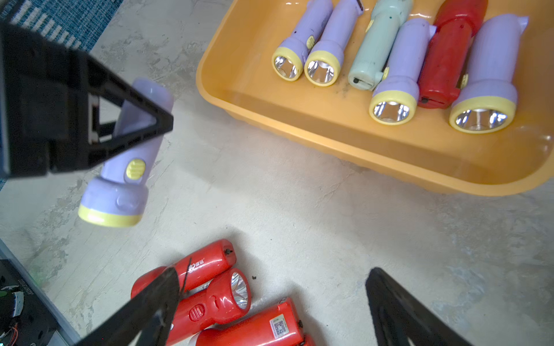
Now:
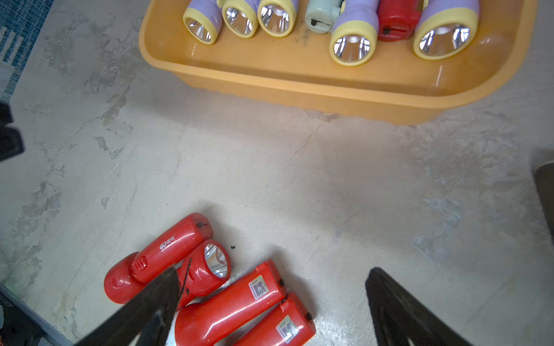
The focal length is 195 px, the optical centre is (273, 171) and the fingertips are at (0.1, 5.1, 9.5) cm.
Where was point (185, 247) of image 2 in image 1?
[212, 272]
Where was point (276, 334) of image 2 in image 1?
out of view
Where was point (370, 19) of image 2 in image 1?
[412, 90]
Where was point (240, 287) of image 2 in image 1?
[260, 322]
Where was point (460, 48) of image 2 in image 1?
[496, 128]
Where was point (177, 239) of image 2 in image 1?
[205, 263]
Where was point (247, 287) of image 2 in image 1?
[267, 324]
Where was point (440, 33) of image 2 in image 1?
[477, 111]
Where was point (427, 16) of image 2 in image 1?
[465, 98]
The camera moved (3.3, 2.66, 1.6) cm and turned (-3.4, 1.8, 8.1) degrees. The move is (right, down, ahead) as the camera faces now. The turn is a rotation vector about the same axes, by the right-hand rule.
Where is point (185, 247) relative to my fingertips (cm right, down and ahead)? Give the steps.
Same point in image 1: (212, 272)
Lens distortion: small
With the camera's turn undone = (212, 272) rotated by (3.4, -1.8, -8.1) degrees = (221, 266)
Disparity in x = 221 - 185 = 36 px
Pixels from centre = 221 - 273 = -52 px
Depth = (focal length × move right - pixels from centre × move ahead) / disparity = (195 × 3.3 - (-52) × 1.6) / 36 = (643.5 - (-83.2)) / 36 = 726.7 / 36 = 20.2 cm
Right of the camera ≈ -9.1 cm
Down from the camera ≈ 7.4 cm
Offset = (right, down, depth) - fingertips = (-9.1, 7.4, 20.2) - (0.1, 5.1, 9.5) = (-9.2, 2.3, 10.7) cm
If I closed now, would that point be between the fingertips? no
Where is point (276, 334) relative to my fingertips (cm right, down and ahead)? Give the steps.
Same point in image 1: out of view, so can't triangulate
Depth ≈ 17.5 cm
Right of the camera ≈ 0.3 cm
Down from the camera ≈ 13.7 cm
Offset = (right, down, depth) - fingertips = (0.3, 13.7, 17.5) - (0.1, 5.1, 9.5) = (0.2, 8.6, 8.0) cm
If I closed now, would that point be between the fingertips? no
